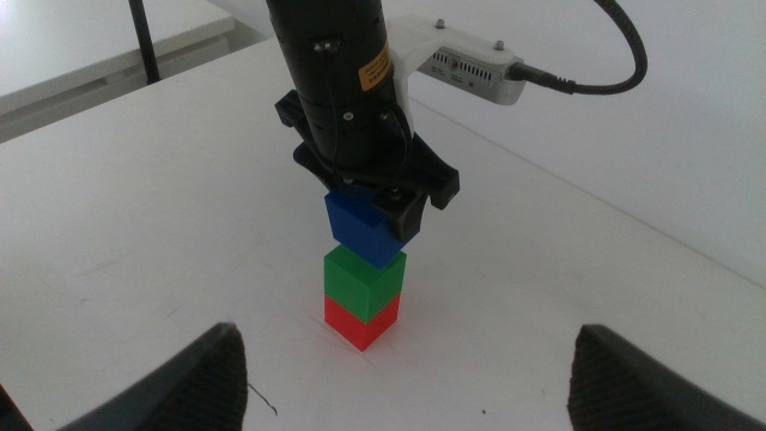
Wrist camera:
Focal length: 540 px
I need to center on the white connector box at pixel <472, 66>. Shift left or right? I'm going with right.
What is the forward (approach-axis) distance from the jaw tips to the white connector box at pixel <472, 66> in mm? Close to 244 mm.
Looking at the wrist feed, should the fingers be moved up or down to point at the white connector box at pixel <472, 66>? Camera frame says up.
